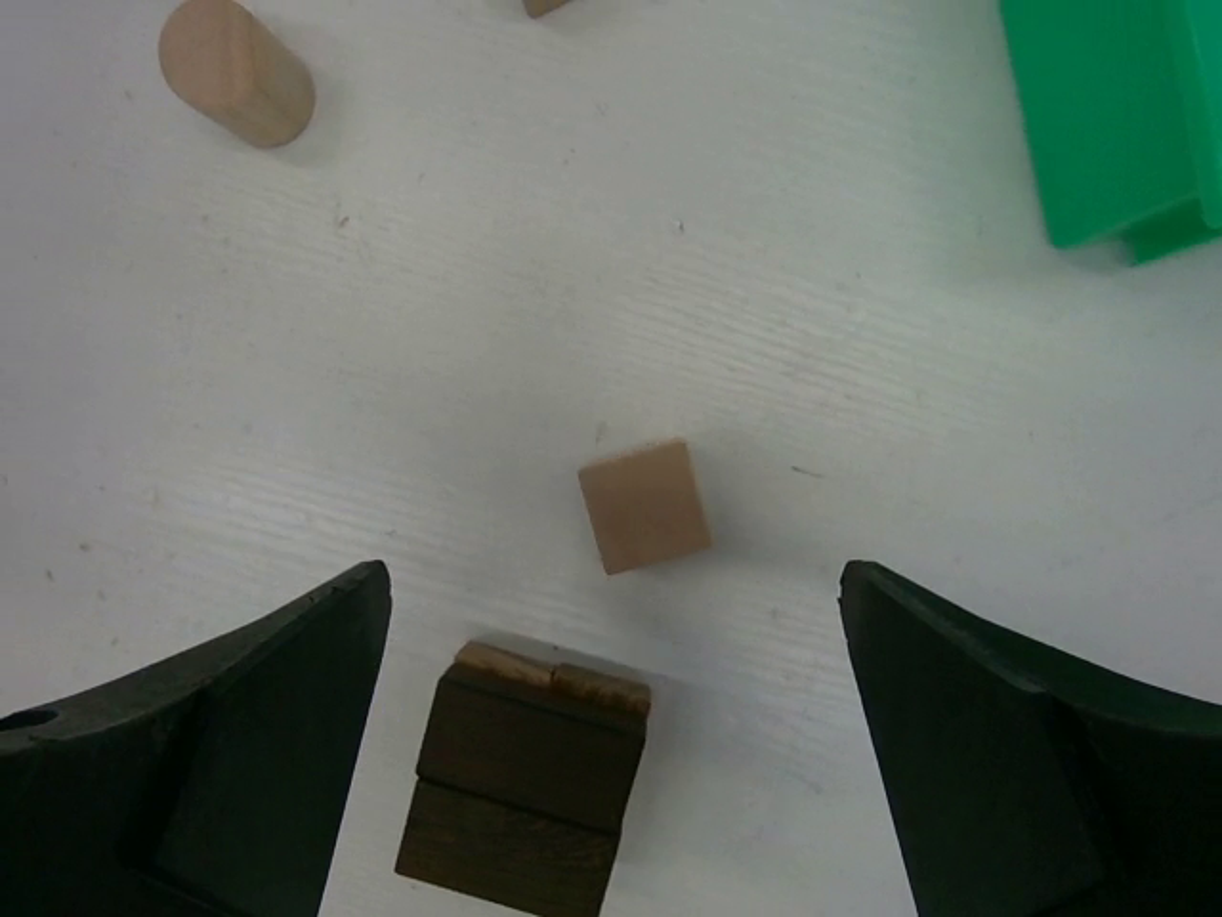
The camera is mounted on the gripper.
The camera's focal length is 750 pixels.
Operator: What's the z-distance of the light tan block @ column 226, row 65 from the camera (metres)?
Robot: roughly 0.195 m
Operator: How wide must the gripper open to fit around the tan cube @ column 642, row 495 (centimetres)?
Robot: roughly 2.9 cm
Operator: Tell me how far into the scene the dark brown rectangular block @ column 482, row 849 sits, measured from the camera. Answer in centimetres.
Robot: roughly 20.7 cm
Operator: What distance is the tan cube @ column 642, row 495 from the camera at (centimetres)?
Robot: roughly 19.8 cm
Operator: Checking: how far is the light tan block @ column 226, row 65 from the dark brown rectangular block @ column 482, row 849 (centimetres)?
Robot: roughly 22.2 cm
